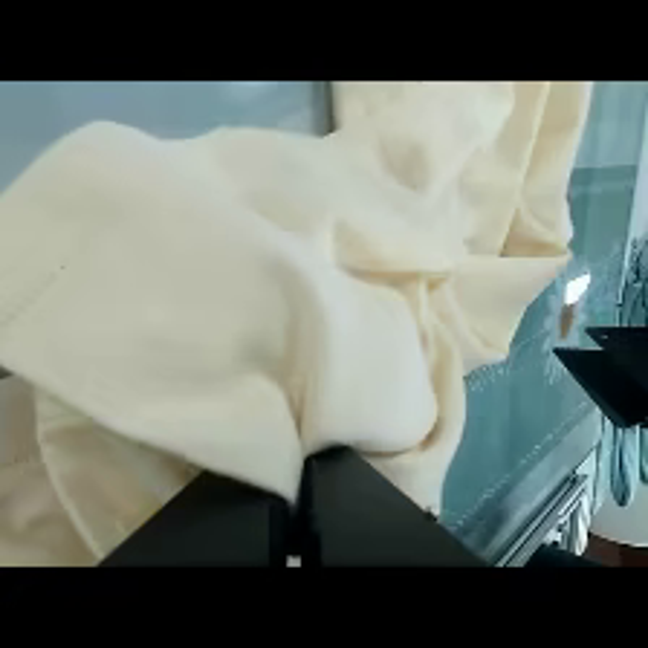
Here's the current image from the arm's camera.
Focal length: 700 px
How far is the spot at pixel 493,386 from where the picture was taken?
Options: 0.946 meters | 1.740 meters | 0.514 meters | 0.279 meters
0.514 meters
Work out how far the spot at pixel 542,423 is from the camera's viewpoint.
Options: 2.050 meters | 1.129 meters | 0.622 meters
0.622 meters
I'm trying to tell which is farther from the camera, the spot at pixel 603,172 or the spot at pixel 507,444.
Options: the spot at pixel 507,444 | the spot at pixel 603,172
the spot at pixel 603,172
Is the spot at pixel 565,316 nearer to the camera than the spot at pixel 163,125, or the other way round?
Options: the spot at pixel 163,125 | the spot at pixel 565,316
the spot at pixel 163,125
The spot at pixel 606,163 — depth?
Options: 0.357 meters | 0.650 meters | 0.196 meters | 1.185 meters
0.650 meters
